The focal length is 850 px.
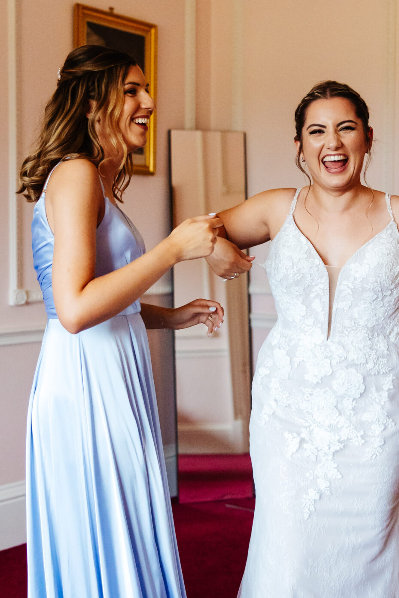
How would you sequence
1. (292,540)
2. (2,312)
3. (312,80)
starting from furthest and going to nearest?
1. (312,80)
2. (2,312)
3. (292,540)

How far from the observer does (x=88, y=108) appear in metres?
2.04

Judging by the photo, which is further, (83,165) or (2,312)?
(2,312)

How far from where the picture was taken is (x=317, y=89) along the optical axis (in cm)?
234

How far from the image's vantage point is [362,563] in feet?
7.24

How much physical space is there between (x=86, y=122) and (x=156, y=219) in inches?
109

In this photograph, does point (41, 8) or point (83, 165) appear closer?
point (83, 165)

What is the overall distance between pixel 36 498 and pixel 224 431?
2.96 metres

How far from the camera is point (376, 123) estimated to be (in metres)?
4.40

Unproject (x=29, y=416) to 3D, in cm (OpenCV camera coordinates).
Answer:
(-39, 27, 199)

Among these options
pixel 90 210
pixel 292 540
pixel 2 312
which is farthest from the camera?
pixel 2 312

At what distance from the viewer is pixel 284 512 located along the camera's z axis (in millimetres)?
2217

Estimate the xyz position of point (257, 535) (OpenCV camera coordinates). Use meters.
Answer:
(0.16, 0.64, 2.30)

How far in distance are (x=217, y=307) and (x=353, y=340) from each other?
0.39 m

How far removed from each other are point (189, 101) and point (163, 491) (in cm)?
340

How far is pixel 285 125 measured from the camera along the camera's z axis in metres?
4.81

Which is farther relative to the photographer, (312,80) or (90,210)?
(312,80)

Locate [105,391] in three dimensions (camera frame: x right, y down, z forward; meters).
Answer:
(-0.21, 0.21, 1.96)

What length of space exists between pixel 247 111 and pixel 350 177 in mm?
2787

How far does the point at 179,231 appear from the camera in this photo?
6.10ft

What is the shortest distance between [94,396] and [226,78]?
139 inches

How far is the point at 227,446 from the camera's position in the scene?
4.86m

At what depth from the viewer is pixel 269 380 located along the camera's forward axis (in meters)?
2.34
